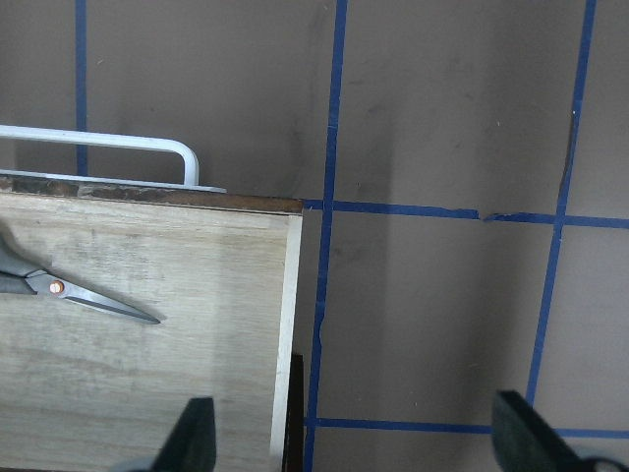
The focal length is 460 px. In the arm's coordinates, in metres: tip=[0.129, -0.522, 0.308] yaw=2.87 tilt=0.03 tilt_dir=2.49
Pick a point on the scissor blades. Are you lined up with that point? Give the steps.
Scissor blades: pixel (78, 289)
Where the gripper would land: (322, 259)
Gap right in the picture ≈ -0.190 m
Gap up in the picture ≈ 0.001 m
Picture right, in the arm's axes = (cos(yaw), sin(yaw)) = (cos(2.87), sin(2.87)) = (-0.963, 0.268)
Picture up, in the arm's axes = (-sin(yaw), cos(yaw)) = (-0.268, -0.963)
Move = gap right × picture right + gap up × picture up = -0.190 × (-0.963, 0.268) + 0.001 × (-0.268, -0.963) = (0.183, -0.052) m
Goal = tip + move = (0.129, -0.522) + (0.183, -0.052) = (0.312, -0.574) m
Length of the move = √(0.183² + (-0.052)²) = 0.190 m
Lined up (within 0.02 m)? 0.190 ≥ 0.02, so no
